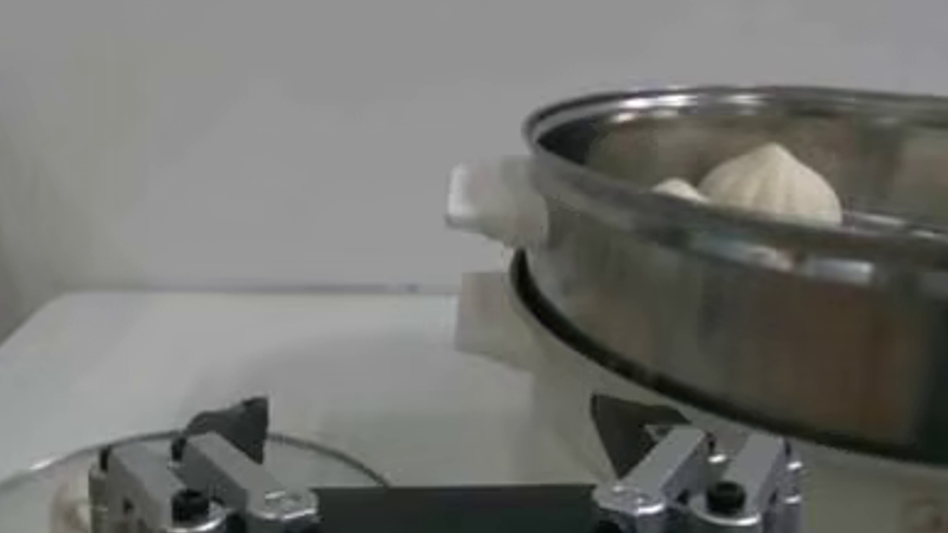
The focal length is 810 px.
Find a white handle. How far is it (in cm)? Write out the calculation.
Position in the image: (494, 202)
Edge pixels: (448, 202), (543, 202)
Apparent size = 543 - 448 = 95 px
True size: about 4.3 cm
Depth = focal length * true size / apparent size = 810 * 4.3 / 95 = 36.7 cm
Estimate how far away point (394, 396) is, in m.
0.57
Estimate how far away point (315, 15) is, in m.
0.68
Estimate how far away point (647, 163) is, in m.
0.47
